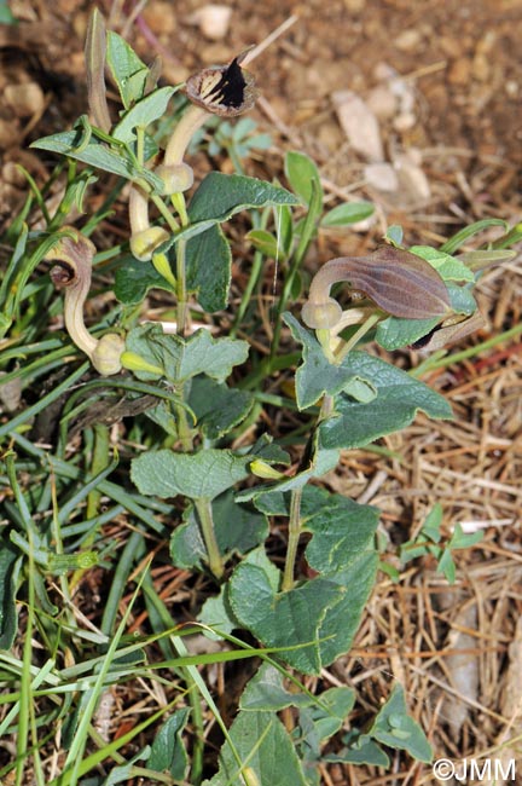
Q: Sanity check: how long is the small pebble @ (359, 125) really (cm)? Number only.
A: 2.3
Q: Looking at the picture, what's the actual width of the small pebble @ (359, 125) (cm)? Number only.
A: 1.0
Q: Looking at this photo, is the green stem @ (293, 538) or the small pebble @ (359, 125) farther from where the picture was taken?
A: small pebble
